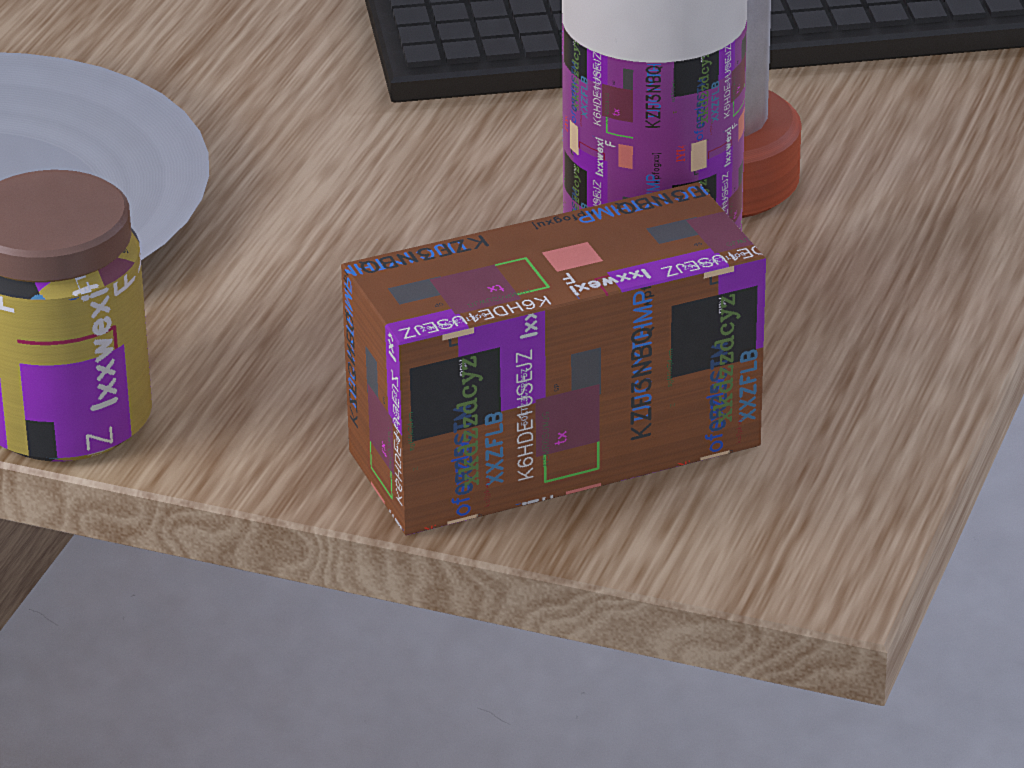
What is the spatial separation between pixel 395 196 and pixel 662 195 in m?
0.21

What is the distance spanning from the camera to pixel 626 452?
5.117 feet

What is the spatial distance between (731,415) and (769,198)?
0.19 metres

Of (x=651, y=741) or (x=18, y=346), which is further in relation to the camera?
(x=651, y=741)

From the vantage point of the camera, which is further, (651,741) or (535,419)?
(651,741)

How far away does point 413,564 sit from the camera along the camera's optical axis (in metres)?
1.53

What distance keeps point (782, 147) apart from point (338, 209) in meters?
0.20

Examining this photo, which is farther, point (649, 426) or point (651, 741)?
point (651, 741)

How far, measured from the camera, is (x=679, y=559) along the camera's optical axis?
152.3 centimetres

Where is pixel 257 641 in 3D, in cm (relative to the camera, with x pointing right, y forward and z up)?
(-16.9, 255.6, -17.1)

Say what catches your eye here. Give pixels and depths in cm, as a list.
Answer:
- box (553, 356): 151.9 cm

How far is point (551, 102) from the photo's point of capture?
182.5cm

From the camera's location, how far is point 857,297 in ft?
5.51

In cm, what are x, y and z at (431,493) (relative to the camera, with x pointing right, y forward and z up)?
(-3.2, 153.1, -4.4)

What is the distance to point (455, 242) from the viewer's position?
154.6 centimetres

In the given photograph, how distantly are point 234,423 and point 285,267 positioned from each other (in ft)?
0.40

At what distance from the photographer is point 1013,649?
8.329 ft

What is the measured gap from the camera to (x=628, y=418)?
5.088ft
